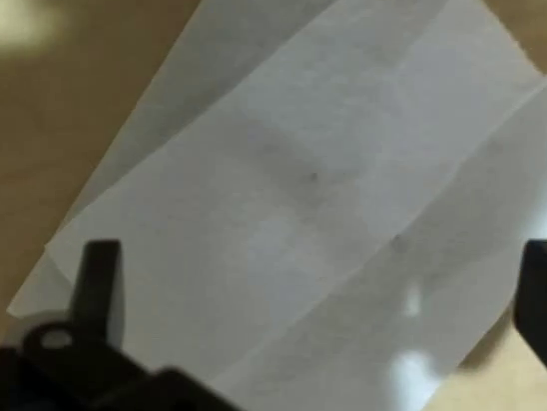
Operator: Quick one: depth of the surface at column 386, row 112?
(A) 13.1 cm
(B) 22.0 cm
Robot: B
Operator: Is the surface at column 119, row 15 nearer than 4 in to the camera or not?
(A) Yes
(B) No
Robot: B
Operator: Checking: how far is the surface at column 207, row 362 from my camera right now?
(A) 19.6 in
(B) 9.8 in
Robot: B
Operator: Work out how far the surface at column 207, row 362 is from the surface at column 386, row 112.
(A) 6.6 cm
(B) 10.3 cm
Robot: B
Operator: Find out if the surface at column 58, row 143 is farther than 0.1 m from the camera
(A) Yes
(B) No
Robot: A
